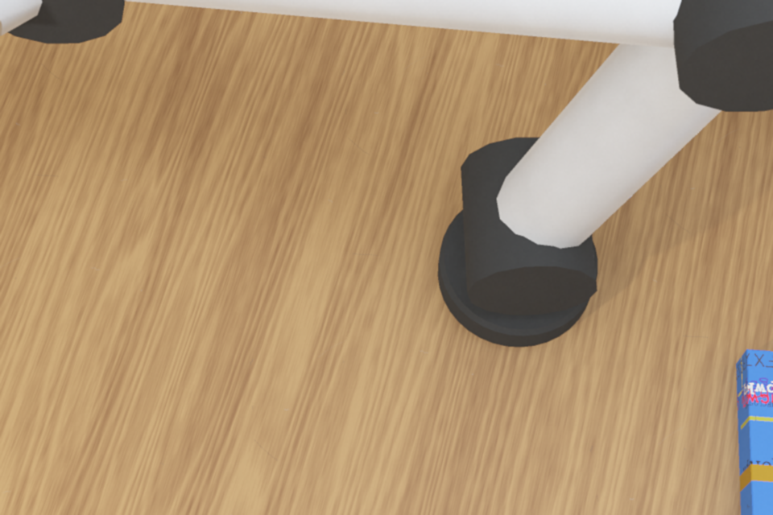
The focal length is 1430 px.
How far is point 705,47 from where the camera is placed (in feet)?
2.557

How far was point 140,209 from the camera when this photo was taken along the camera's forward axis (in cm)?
122.4

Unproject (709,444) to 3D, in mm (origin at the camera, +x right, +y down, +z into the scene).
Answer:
(260, 151, 1152)

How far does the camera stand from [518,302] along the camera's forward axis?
1.118 meters

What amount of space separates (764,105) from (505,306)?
33.7cm

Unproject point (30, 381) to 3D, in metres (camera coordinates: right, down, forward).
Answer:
(-0.289, 0.100, 1.161)

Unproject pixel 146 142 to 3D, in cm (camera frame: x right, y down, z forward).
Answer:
(-20.9, -10.0, 125.1)

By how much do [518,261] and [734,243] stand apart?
26.2 centimetres

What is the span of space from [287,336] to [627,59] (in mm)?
417

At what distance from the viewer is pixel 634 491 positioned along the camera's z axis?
1135 mm

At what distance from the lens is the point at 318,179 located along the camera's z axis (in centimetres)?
124.0

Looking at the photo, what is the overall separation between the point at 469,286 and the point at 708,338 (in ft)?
0.756

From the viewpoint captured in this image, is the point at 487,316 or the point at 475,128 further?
the point at 475,128

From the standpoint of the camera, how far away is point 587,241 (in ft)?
3.559

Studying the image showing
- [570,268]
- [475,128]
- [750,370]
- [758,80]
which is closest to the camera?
[758,80]

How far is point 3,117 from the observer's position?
1257mm

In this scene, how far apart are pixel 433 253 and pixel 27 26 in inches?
15.66

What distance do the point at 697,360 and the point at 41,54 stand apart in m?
0.635

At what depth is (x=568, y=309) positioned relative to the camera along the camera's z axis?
3.801ft

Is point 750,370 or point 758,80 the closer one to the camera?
point 758,80

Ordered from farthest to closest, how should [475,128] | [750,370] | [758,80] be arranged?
[475,128] → [750,370] → [758,80]

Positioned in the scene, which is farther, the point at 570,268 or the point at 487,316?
the point at 487,316

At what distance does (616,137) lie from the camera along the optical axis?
925 millimetres
